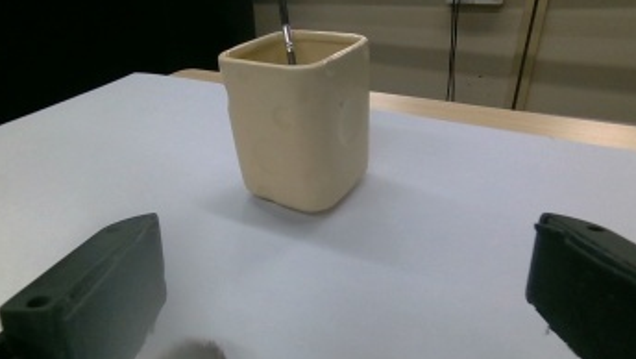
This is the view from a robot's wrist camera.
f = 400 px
Prompt: camera to the cup distance pls
Answer in a sentence.
Response: The depth of the cup is 23.8 cm.

Prompt: Grasp planning: width of the cup? Answer in a sentence.
Response: Measured across, the cup comes to 9.8 cm.

